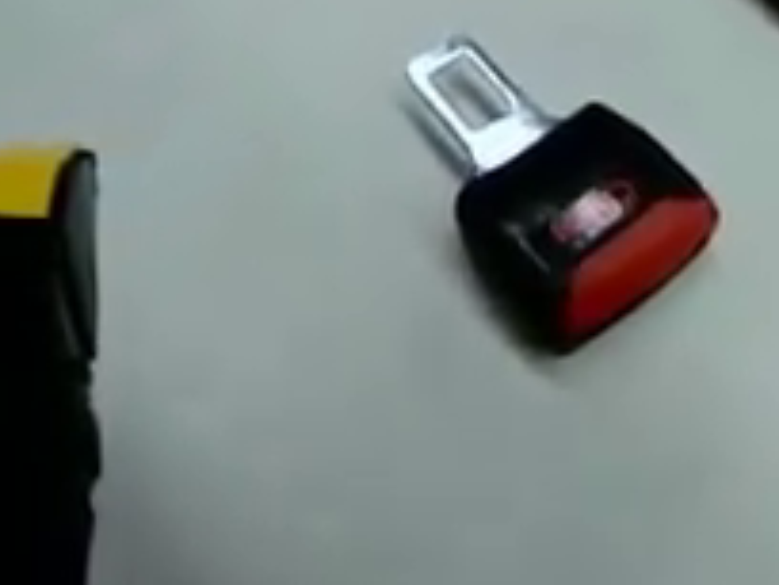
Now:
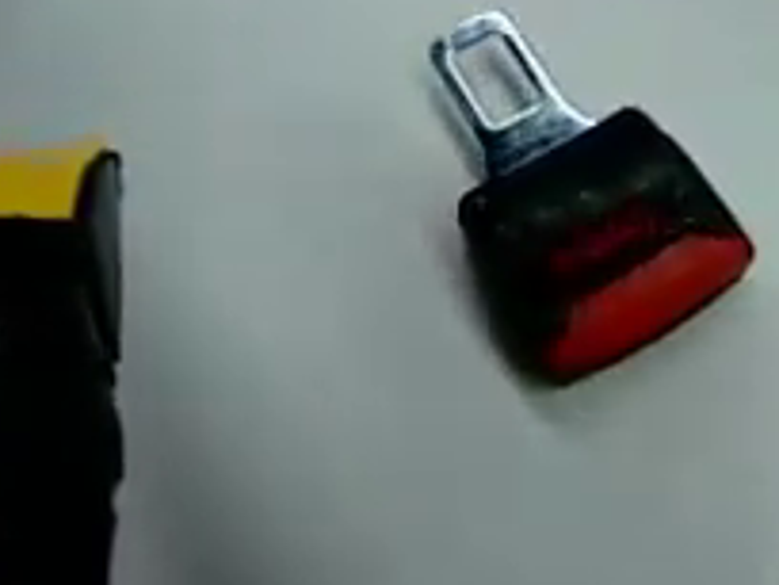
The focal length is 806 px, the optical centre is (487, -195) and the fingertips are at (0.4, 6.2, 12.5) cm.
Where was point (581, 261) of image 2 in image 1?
[568, 236]
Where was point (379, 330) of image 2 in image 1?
[374, 323]
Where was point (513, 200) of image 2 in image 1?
[501, 191]
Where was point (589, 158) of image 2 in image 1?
[565, 149]
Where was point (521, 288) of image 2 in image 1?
[515, 266]
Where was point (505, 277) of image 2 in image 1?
[499, 258]
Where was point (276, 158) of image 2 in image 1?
[264, 177]
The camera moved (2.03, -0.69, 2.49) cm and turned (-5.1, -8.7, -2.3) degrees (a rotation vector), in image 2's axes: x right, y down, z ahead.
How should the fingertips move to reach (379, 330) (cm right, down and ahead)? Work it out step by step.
In image 1: (374, 323)
Lens distortion: large, but it has little effect on this depth
Corrected for the turn = (374, 323) rotated by (5.1, 8.7, 2.3) degrees = (482, 220)
Parallax in y = 220 − 330 = -110 px
Pixels from centre = 220 − (-195) = 415 px
Depth = (focal length × move down − pixels from centre × move ahead) / parallax = (806 × (-0.69) − 415 × 2.49) / (-110) = (-556.14 − 1033.35) / (-110) = -1589.49 / (-110) = 14.4 cm
Right of the camera ≈ -2.3 cm
Down from the camera ≈ 11.2 cm
From the fingertips = (right, down, depth) − fingertips = (-2.3, 11.2, 14.4) − (0.4, 6.2, 12.5) = (-2.7, 5.0, 1.9) cm
If I closed now, would that point be between the fingertips? no
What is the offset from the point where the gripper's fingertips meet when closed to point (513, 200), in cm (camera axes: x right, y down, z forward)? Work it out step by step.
In image 1: (501, 191)
Lens distortion: large, but it has little effect on this depth
Corrected for the turn = (501, 191) rotated by (5.1, 8.7, 2.3) degrees = (608, 113)
Parallax in x = 608 − 513 = 95 px
Pixels from centre = 608 − 487 = 121 px
Depth = (focal length × move right − pixels from centre × move ahead) / parallax = (806 × 2.03 − 121 × 2.49) / 95 = (1636.18 − 301.29) / 95 = 1334.89 / 95 = 14.1 cm
Right of the camera ≈ 0.5 cm
Down from the camera ≈ 7.6 cm
From the fingertips = (right, down, depth) − fingertips = (0.5, 7.6, 14.1) − (0.4, 6.2, 12.5) = (0.1, 1.4, 1.6) cm
If I closed now, would that point be between the fingertips? no
